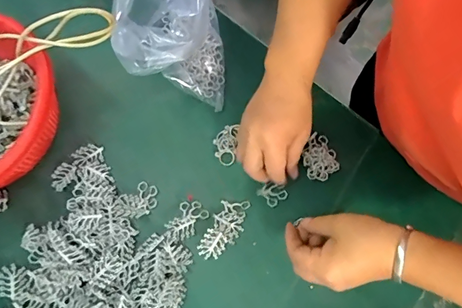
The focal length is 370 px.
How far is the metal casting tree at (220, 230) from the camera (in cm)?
43.1
